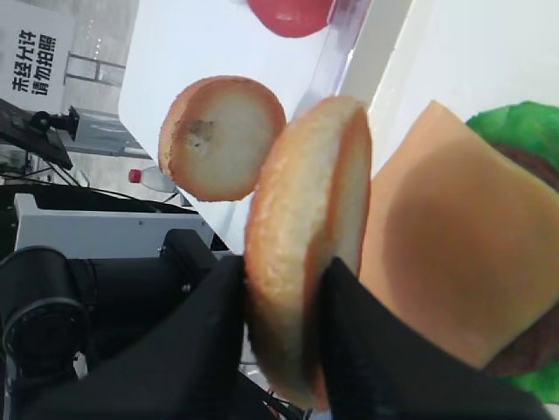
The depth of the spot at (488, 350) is 156 mm.
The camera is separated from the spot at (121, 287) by 394 mm.
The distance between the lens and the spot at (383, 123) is 273 mm.
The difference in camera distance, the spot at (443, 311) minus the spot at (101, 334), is -228 mm.
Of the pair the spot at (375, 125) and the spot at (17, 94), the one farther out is the spot at (17, 94).
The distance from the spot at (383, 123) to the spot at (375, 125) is 6 mm.
